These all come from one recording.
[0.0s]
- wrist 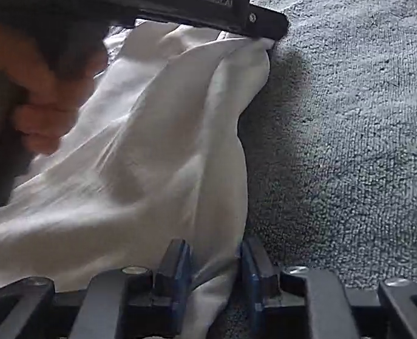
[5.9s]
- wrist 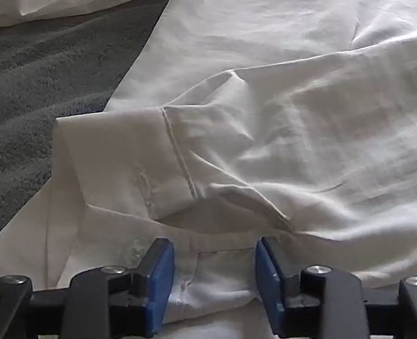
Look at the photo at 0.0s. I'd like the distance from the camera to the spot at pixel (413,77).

It's about 189 mm away.

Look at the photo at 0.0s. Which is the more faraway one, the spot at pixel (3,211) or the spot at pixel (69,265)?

The spot at pixel (3,211), by depth.

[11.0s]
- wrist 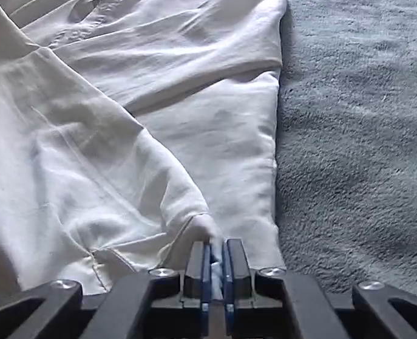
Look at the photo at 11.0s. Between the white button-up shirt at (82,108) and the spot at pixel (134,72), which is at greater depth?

The spot at pixel (134,72) is deeper.

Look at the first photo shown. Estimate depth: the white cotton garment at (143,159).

About 192 mm.

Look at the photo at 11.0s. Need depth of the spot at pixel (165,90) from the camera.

It's roughly 314 mm from the lens.

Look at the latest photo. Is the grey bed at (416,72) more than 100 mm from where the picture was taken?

Yep

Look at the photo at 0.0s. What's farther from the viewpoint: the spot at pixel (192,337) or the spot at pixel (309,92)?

Farther: the spot at pixel (309,92)

